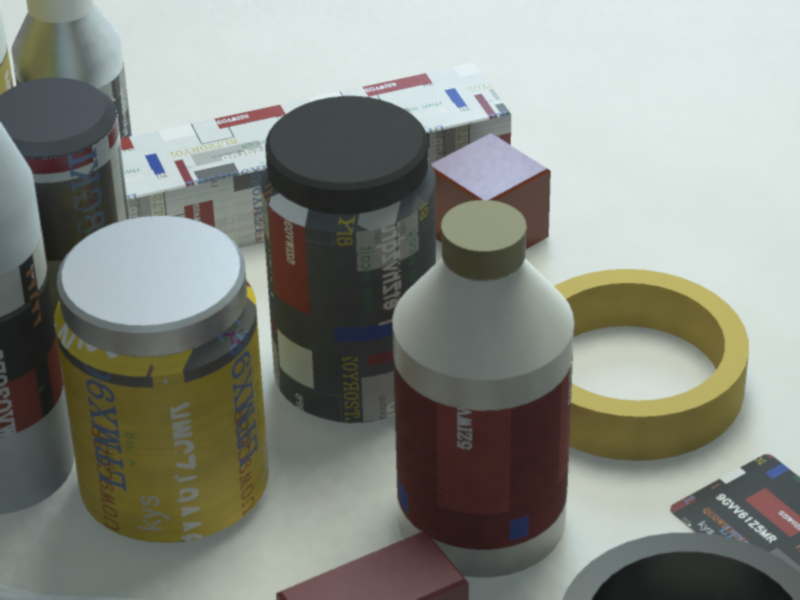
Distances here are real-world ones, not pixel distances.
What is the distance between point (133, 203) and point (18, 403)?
153mm

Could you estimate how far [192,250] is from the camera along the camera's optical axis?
830 millimetres

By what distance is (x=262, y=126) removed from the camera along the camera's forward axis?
101.6cm

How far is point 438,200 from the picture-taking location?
0.998 metres

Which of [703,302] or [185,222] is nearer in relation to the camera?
[185,222]

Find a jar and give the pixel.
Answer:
(343, 249)

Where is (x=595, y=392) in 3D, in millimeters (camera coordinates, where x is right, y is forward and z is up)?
(82, 931, -39)

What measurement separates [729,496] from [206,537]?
0.207m

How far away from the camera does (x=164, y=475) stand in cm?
83.5

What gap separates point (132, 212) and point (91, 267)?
15.9cm

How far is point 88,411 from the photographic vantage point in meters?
0.827

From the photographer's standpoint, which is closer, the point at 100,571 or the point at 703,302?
the point at 100,571

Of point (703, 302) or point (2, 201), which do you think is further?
point (703, 302)

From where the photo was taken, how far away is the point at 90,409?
32.50 inches

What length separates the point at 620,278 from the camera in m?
0.952

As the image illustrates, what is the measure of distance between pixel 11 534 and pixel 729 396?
29.2 centimetres

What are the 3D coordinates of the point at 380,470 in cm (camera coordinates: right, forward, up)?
(-0.8, 89.6, -6.9)

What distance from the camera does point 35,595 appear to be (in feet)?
2.742
